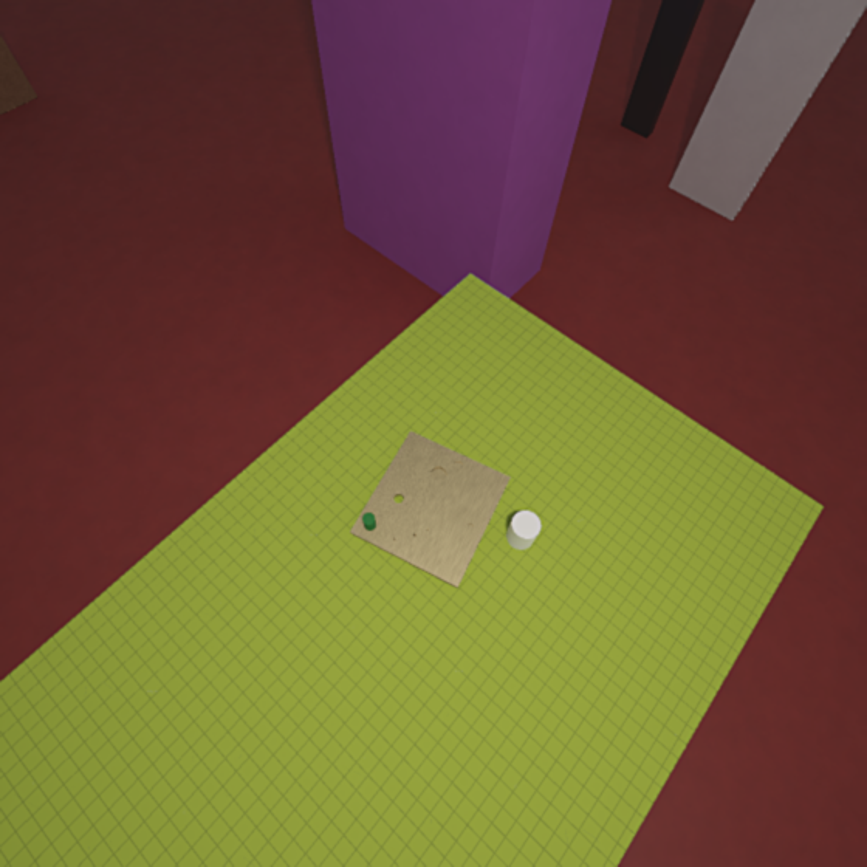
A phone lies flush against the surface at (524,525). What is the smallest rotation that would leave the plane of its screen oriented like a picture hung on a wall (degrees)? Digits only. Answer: 89
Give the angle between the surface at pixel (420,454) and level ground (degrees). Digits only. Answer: 0
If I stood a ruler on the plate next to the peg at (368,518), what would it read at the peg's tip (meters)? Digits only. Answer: 0.03
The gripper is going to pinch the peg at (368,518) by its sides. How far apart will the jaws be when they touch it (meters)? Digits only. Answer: 0.02
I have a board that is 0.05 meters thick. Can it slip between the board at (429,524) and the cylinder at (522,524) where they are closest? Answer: no
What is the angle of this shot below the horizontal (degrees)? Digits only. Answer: 62
